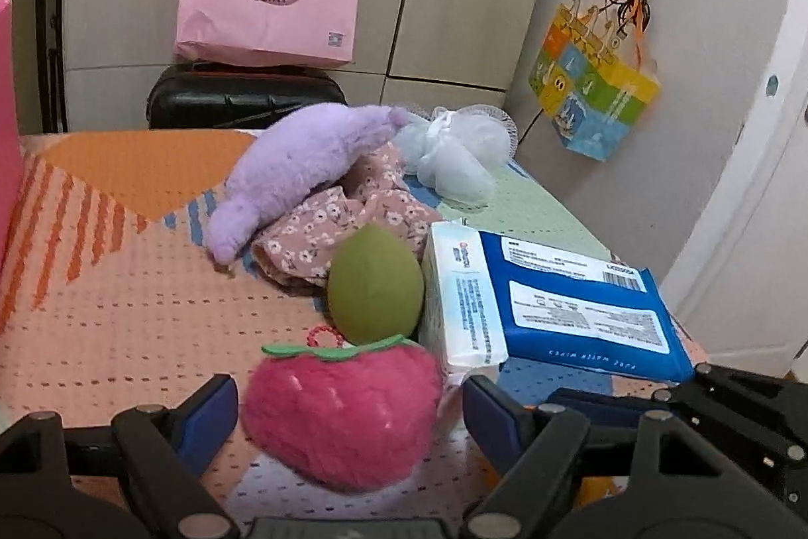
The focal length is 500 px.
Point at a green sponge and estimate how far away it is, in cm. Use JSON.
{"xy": [375, 291], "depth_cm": 18.8}
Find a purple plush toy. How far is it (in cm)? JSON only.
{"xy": [316, 144], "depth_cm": 21.7}
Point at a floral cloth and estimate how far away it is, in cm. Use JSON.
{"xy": [294, 249], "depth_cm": 20.4}
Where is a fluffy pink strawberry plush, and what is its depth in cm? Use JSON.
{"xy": [349, 416], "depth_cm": 13.6}
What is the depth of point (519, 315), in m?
0.211
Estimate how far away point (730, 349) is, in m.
0.916
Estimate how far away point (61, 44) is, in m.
0.784
